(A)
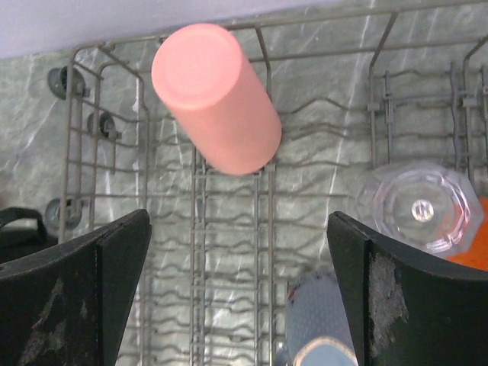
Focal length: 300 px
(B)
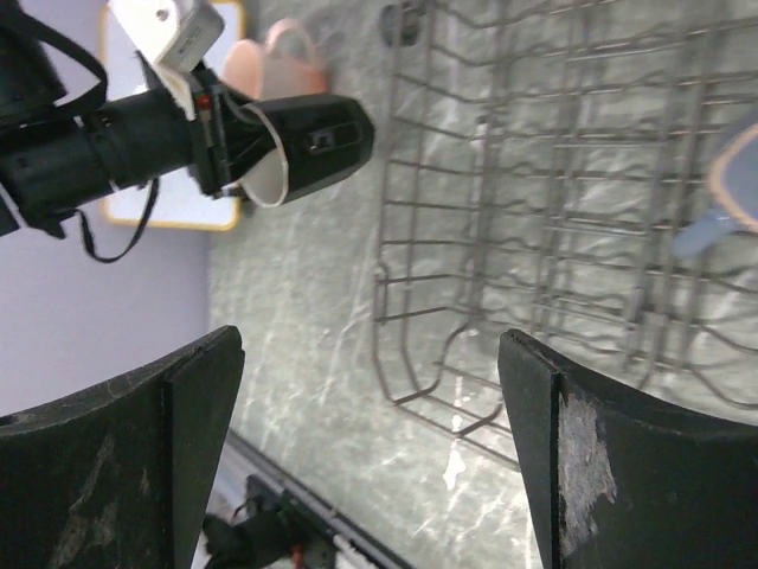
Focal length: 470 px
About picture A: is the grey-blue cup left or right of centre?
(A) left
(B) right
(B)
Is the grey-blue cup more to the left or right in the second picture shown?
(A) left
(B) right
(B)
